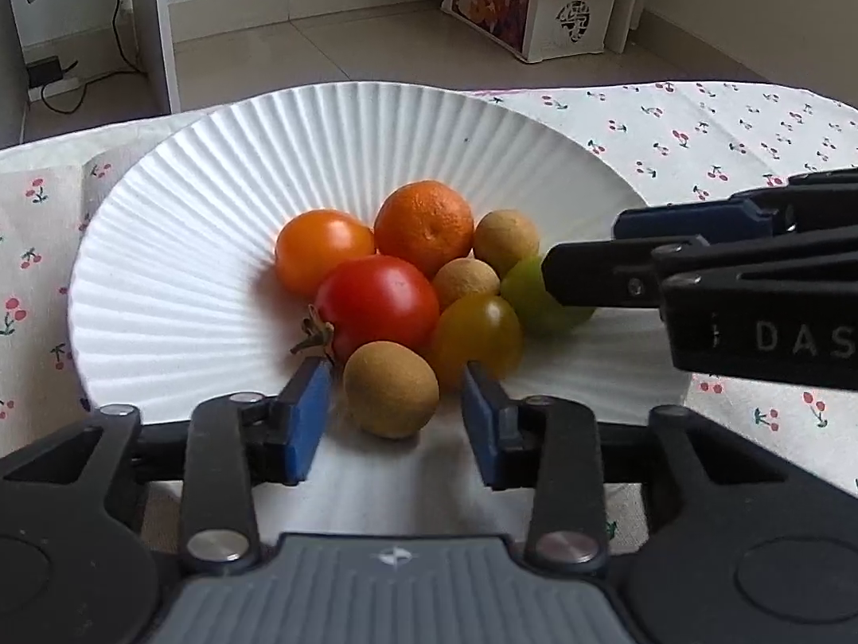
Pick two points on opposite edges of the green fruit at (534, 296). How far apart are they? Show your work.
Physical size ≈ 2.7 cm
Edges: (509, 272), (569, 329)
Size in the image = √((569 − 509)² + (329 − 272)²) = 83 px
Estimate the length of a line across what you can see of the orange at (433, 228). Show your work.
Physical size ≈ 3.5 cm
Edges: (384, 202), (470, 249)
Size in the image = √((470 − 384)² + (249 − 202)²) = 98 px
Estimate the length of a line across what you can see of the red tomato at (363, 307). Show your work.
Physical size ≈ 3.7 cm
Edges: (318, 315), (435, 295)
Size in the image = √((435 − 318)² + (315 − 295)²) = 119 px
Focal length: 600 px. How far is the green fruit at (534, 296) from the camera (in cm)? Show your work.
Depth = focal length × physical size / size in the image = 600 × 2.7 / 83 = 19.5 cm
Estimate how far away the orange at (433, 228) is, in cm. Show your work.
Depth = focal length × physical size / size in the image = 600 × 3.5 / 98 = 21.4 cm
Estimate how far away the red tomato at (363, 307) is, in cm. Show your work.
Depth = focal length × physical size / size in the image = 600 × 3.7 / 119 = 18.7 cm
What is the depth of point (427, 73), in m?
1.09
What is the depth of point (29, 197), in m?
0.25
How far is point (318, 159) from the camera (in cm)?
24.9
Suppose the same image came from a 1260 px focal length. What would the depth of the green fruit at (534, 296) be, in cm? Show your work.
Depth = focal length × physical size / size in the image = 1260 × 2.7 / 83 = 41.0 cm
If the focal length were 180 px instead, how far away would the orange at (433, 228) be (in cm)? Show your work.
Depth = focal length × physical size / size in the image = 180 × 3.5 / 98 = 6.4 cm
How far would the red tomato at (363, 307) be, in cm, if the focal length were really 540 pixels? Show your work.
Depth = focal length × physical size / size in the image = 540 × 3.7 / 119 = 16.8 cm
